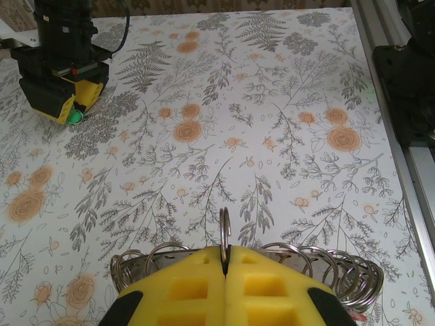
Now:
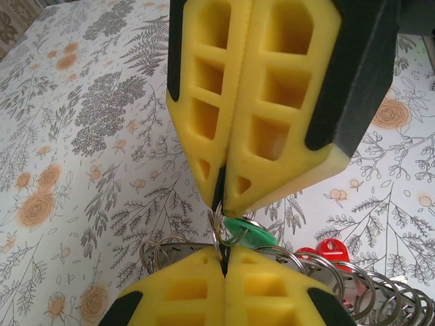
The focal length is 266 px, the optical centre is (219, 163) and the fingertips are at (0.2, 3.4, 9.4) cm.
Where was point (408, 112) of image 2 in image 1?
[359, 139]
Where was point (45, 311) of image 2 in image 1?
[31, 298]
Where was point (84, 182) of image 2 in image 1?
[76, 183]
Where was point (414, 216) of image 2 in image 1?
[360, 221]
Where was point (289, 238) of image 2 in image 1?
[260, 236]
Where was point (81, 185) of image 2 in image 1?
[73, 185]
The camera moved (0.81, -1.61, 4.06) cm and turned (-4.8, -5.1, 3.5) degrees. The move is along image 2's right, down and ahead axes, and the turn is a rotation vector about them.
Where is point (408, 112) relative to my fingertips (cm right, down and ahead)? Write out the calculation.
Match in image 1: (359, 139)
Lens distortion: small
Corrected for the turn = (359, 139) rotated by (4.8, 5.1, -3.5) degrees = (390, 105)
Parallax in x = 390 − 408 = -18 px
Pixels from centre = 390 − 219 = 171 px
Depth = (focal length × move right − pixels from centre × move ahead) / parallax = (266 × 0.81 − 171 × 4.06) / (-18) = (215.46 − 694.26) / (-18) = -478.8 / (-18) = 26.6 cm
Right of the camera ≈ 19.2 cm
Down from the camera ≈ -5.2 cm
From the fingertips = (right, down, depth) − fingertips = (19.2, -5.2, 26.6) − (0.2, 3.4, 9.4) = (19.0, -8.6, 17.2) cm
Is that point where the fingertips would close? no
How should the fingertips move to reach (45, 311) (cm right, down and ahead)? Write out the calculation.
Match in image 1: (31, 298)
Lens distortion: small
Corrected for the turn = (31, 298) rotated by (4.8, 5.1, -3.5) degrees = (78, 274)
Parallax in y = 274 − 311 = -37 px
Pixels from centre = 274 − 163 = 111 px
Depth = (focal length × move down − pixels from centre × move ahead) / parallax = (266 × (-1.61) − 111 × 4.06) / (-37) = (-428.26 − 450.66) / (-37) = -878.92 / (-37) = 23.8 cm
Right of the camera ≈ -15.9 cm
Down from the camera ≈ 13.4 cm
From the fingertips = (right, down, depth) − fingertips = (-15.9, 13.4, 23.8) − (0.2, 3.4, 9.4) = (-16.1, 10.0, 14.4) cm
Is that point where the fingertips would close? no
